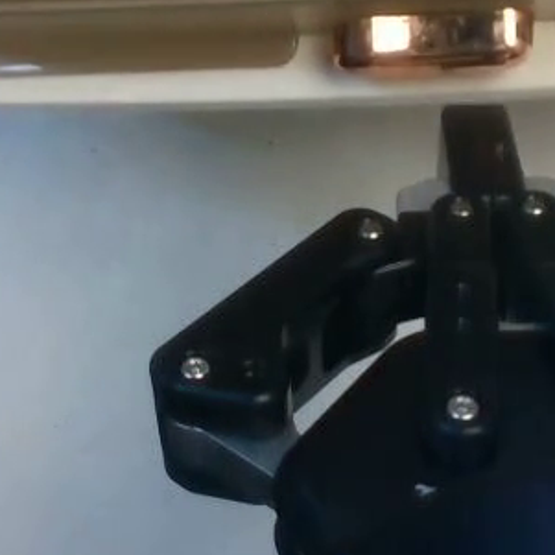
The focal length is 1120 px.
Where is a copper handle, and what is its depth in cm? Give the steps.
Location: (430, 39)
Edge pixels: (334, 46), (531, 34)
Apparent size = √((531 − 334)² + (46 − 34)²) = 197 px
Real size ≈ 4.3 cm
Depth = focal length × real size ÷ apparent size = 1120 × 4.3 ÷ 197 = 24.4 cm
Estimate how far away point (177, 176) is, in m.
0.412
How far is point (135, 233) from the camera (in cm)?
41.5
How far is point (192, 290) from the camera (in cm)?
41.5
